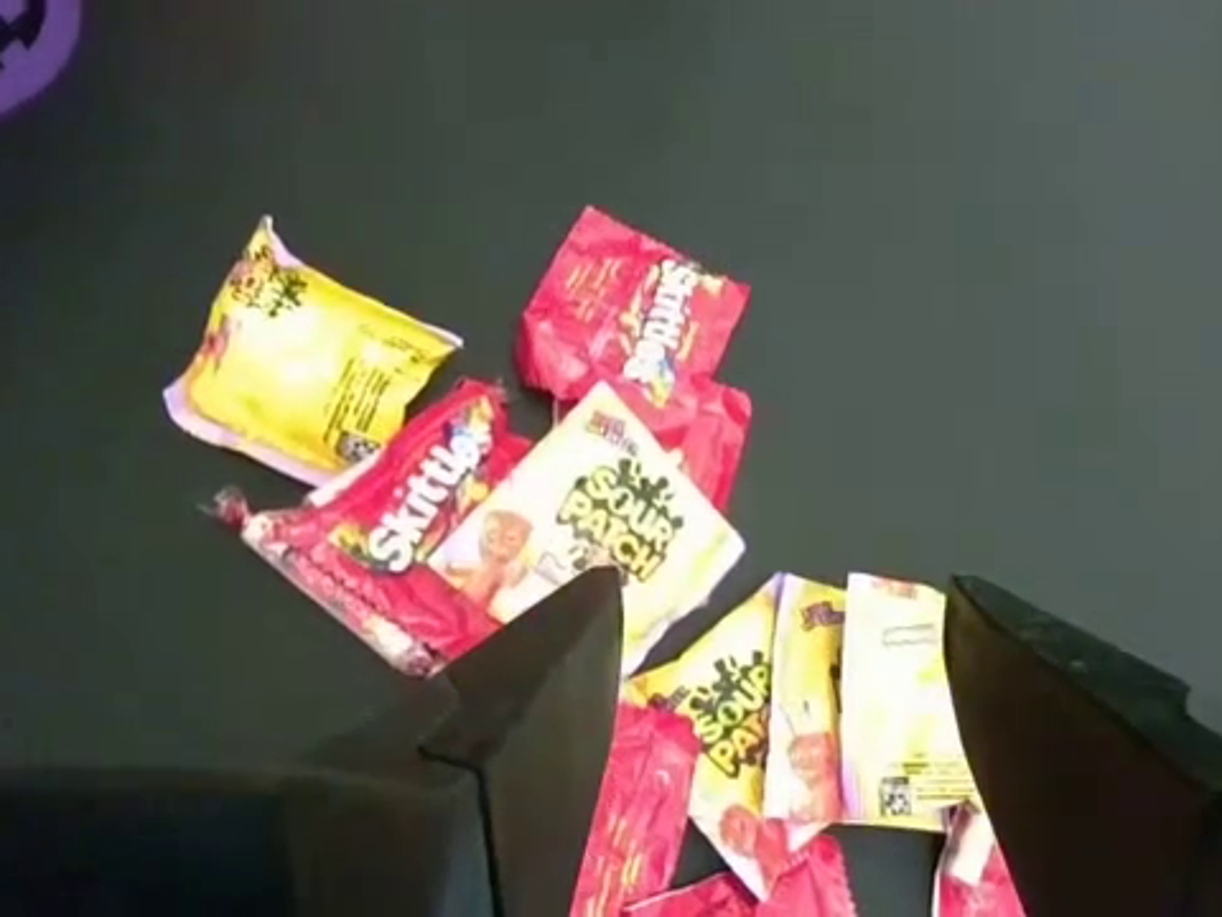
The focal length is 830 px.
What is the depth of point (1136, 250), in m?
0.397
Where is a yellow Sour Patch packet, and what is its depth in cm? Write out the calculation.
Location: (803, 724)
Edge pixels: (802, 823), (806, 579)
Size in pixels = sqrt((806 - 802)^2 + (823 - 579)^2) = 244 px
Real size: about 8.1 cm
Depth = focal length * real size / size in pixels = 830 * 8.1 / 244 = 27.6 cm
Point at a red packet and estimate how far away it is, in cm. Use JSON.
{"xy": [350, 543], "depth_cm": 25.3}
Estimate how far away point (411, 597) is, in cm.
25.5
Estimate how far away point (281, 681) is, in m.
0.252
